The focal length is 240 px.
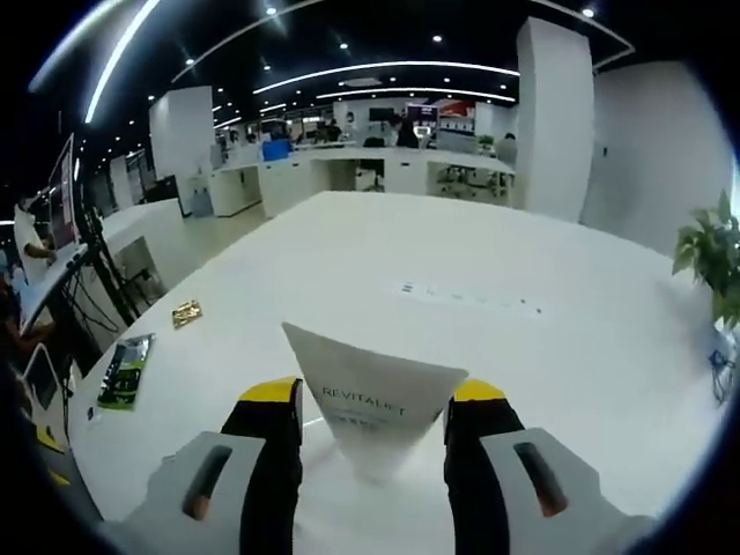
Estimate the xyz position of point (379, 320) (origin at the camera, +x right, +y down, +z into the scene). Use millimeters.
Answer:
(11, 66, 336)

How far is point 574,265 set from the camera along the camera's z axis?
442 mm

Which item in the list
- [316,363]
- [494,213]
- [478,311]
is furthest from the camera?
[494,213]

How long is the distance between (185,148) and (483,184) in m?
5.275

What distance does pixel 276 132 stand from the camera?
14.730ft

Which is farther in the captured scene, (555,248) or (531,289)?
(555,248)

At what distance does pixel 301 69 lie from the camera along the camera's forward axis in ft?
12.054

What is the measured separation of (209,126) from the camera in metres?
3.191

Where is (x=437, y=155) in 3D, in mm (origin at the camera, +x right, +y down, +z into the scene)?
(700, -1256, 2330)

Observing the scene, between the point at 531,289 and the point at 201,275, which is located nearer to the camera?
the point at 531,289

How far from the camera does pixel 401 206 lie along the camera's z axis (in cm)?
76.5

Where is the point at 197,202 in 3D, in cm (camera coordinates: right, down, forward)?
(-297.2, -119.7, 326.2)

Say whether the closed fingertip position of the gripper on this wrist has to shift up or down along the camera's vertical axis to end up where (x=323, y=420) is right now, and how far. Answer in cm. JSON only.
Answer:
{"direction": "down", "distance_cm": 9.4}

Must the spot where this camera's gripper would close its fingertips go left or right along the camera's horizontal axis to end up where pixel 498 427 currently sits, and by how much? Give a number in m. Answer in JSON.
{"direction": "right", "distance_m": 0.030}

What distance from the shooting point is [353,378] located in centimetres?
7.1

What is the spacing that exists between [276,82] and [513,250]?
5969 mm

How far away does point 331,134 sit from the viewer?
16.240 ft

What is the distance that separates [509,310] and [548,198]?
7.743 feet

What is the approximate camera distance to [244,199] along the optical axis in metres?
3.281

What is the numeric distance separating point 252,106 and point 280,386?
6.458 m

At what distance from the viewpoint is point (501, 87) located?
12.304 feet

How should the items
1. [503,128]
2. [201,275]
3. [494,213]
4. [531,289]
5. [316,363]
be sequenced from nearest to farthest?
[316,363] < [531,289] < [201,275] < [494,213] < [503,128]

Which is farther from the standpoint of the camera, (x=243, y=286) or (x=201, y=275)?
(x=201, y=275)

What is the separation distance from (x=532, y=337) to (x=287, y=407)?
1.104ft

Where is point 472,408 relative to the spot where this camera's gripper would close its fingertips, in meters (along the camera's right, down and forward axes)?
(0.025, -0.006, -0.054)

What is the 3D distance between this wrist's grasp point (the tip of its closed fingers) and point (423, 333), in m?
0.194

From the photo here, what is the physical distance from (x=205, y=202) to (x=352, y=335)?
13.638 feet
